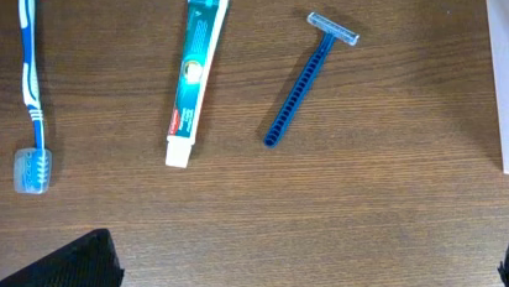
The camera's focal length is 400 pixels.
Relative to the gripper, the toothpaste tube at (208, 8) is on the left.
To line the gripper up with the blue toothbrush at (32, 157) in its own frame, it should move 8.9 inches left and 4.2 inches down.
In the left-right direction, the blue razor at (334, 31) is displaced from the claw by 0.6 inches right.
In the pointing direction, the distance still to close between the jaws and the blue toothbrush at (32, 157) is 7.9 inches.
